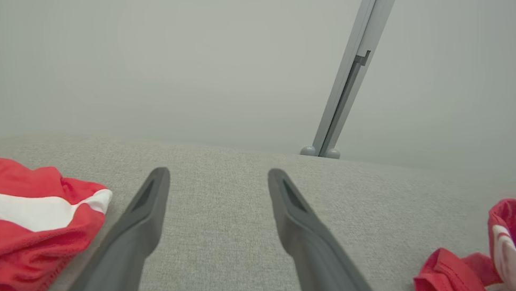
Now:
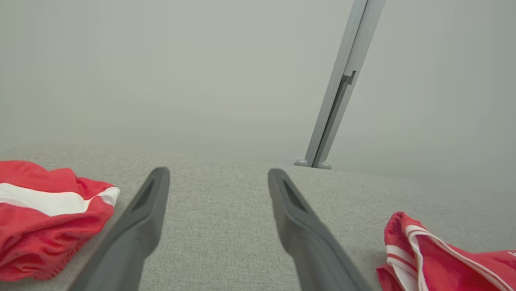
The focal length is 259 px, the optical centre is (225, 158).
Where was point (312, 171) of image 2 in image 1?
[325, 161]
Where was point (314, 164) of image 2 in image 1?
[322, 151]
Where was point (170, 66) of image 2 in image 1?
[168, 46]
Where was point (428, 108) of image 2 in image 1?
[446, 92]
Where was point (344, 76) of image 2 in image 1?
[357, 57]
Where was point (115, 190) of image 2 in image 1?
[107, 194]
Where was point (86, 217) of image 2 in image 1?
[68, 233]
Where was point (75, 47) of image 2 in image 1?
[63, 26]
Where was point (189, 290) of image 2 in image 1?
out of view
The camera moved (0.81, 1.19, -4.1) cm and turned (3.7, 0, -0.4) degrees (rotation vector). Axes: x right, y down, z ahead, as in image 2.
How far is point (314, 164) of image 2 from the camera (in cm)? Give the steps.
In image 1: (322, 151)
Lens distortion: small
With the camera's turn undone = (322, 151) rotated by (-3.7, 0, 0.4) degrees = (322, 168)
Shift in x = 322 - 314 = 8 px, too small to triangulate
Depth ≈ 77.4 cm
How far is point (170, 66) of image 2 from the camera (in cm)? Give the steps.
In image 1: (168, 46)
Lens distortion: small
With the camera's turn undone = (168, 46) rotated by (-3.7, 0, 0.4) degrees = (170, 65)
Shift in y = 65 - 66 = -1 px, too small to triangulate
Depth ≈ 64.3 cm
